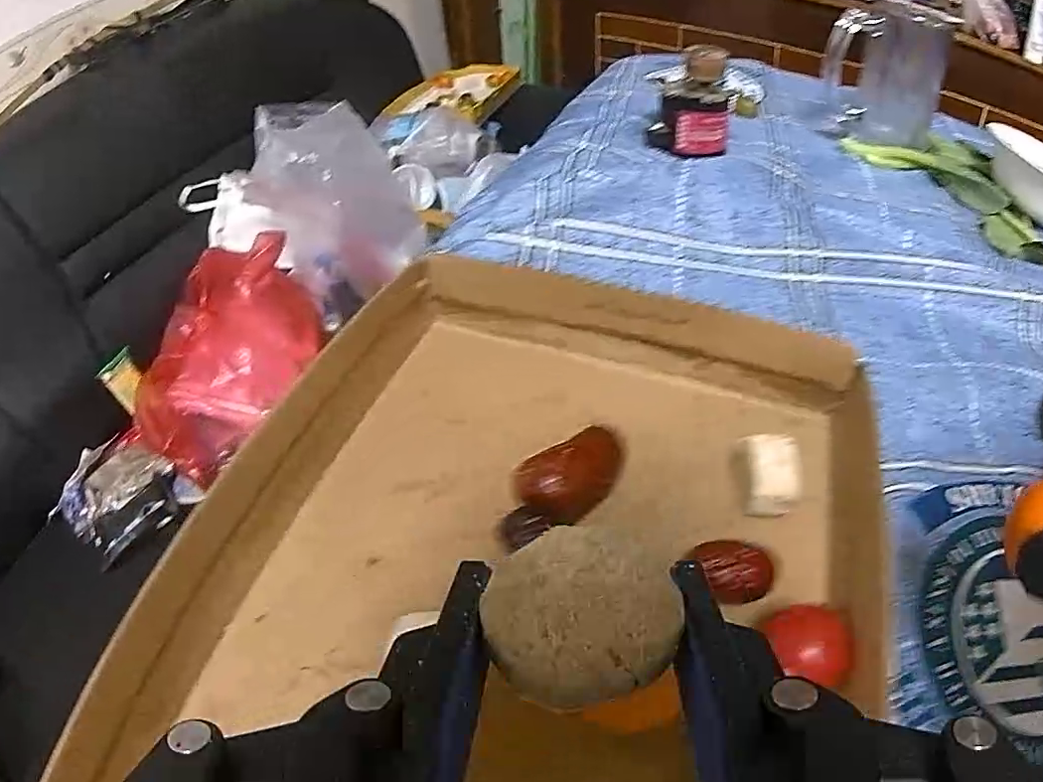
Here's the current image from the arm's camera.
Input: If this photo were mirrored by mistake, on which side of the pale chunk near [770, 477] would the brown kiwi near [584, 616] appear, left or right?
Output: right
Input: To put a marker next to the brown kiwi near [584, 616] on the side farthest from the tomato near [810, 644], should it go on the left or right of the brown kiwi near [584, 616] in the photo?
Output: left
